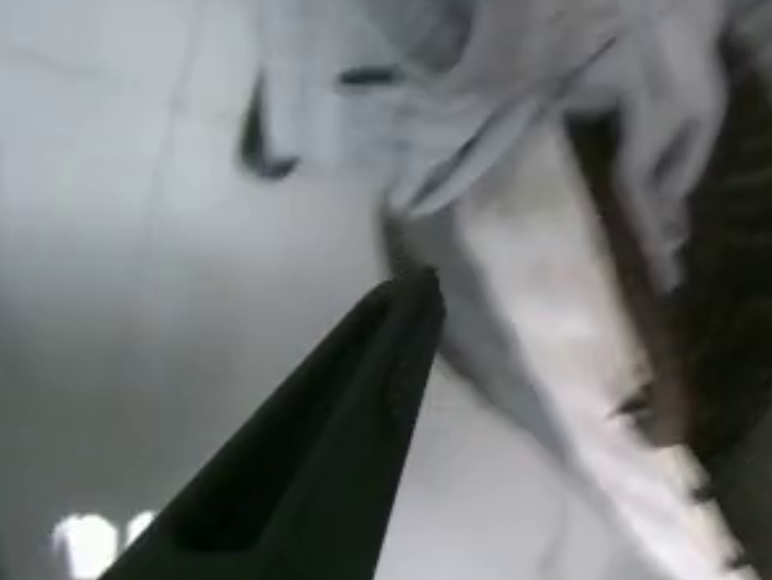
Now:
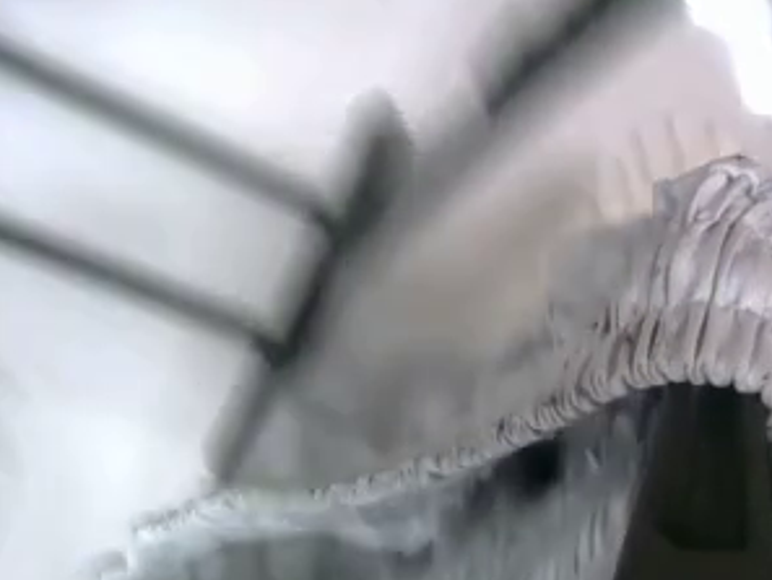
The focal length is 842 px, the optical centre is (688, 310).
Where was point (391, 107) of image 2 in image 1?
out of view
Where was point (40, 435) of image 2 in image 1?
[17, 119]
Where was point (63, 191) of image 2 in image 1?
out of view
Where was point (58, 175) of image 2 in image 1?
out of view
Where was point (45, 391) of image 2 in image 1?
[7, 63]
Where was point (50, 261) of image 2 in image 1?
out of view
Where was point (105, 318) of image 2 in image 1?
out of view
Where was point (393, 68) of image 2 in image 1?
out of view
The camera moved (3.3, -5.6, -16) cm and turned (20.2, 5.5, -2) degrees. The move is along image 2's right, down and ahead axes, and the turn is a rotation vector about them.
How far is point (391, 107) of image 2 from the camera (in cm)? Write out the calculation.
Match in image 1: out of view, so can't triangulate
Depth by eye ≈ 92.4 cm
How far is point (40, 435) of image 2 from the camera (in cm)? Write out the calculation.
Match in image 1: (17, 119)
Lens distortion: too large to triangulate
Depth by eye ≈ 68.7 cm
